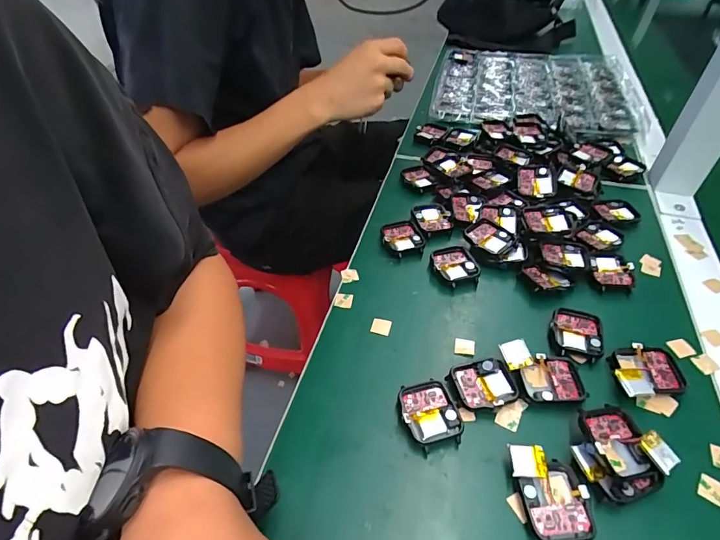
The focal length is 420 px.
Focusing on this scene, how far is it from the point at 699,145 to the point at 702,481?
1.107 ft

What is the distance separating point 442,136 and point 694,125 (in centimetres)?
26.5

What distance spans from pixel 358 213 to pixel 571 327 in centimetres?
39.1

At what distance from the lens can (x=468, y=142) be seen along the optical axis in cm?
55.4

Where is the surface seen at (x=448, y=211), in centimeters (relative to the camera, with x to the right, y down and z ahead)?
(9.3, -6.1, 44.2)

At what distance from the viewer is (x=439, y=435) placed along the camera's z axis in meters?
0.28

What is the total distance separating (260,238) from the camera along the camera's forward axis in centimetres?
69.6

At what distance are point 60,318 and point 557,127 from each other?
55.9 centimetres

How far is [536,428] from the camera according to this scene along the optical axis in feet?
0.99

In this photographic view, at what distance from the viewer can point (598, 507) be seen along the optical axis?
250mm

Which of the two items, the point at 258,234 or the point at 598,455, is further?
the point at 258,234

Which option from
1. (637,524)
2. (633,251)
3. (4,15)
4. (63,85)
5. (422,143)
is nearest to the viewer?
(4,15)

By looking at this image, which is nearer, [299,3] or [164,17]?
[164,17]

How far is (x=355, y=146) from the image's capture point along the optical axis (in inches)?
30.54

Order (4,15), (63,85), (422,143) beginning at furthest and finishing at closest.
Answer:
(422,143), (63,85), (4,15)

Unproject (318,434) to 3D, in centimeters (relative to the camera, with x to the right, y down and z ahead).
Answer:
(-2.9, 11.3, 29.0)

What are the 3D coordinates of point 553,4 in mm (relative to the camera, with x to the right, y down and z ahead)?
(369, -508, 806)

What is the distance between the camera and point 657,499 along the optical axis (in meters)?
0.25

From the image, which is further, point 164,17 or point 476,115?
point 476,115

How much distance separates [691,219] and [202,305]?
1.596 feet

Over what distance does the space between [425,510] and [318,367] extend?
123mm

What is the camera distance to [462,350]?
33.8 centimetres

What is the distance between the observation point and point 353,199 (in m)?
0.67
